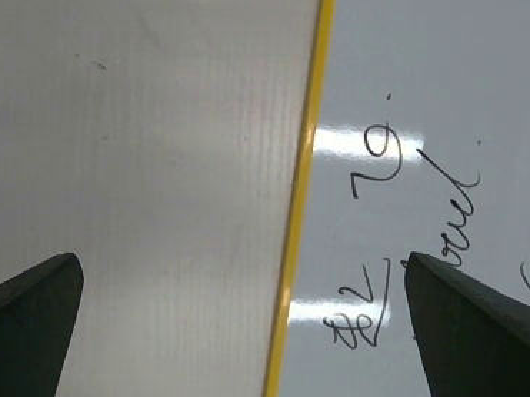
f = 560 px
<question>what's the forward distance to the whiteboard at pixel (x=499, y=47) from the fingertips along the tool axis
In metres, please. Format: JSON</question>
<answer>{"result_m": 0.167}</answer>
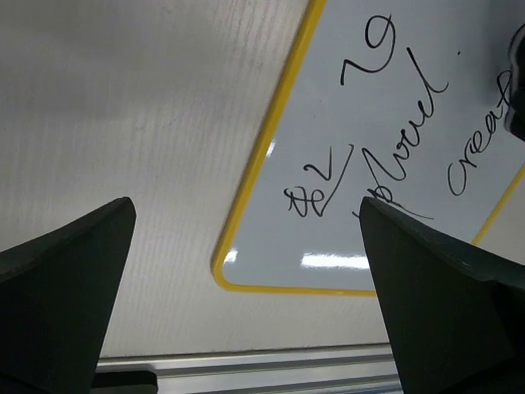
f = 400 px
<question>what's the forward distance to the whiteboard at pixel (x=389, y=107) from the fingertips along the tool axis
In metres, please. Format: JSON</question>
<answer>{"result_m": 0.087}</answer>
